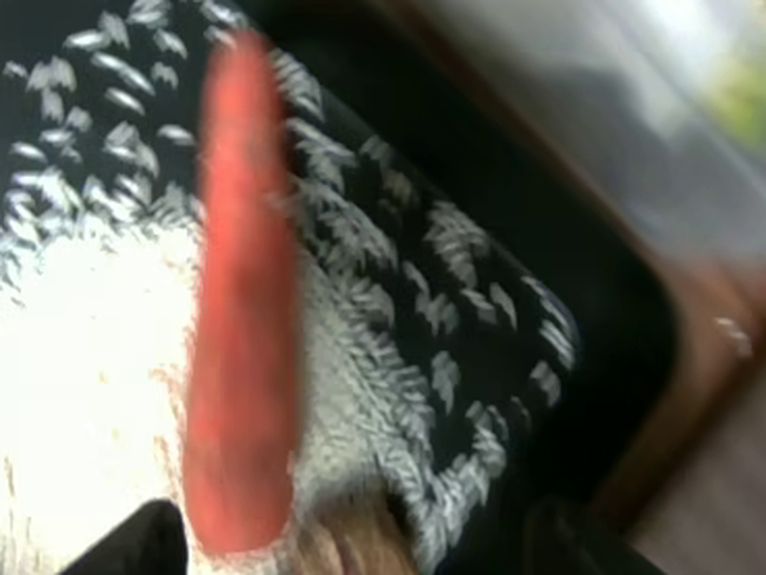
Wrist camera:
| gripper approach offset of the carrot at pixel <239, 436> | 2.3 inches |
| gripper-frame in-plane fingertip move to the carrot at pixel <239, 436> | left 1.1 inches / down 1.2 inches |
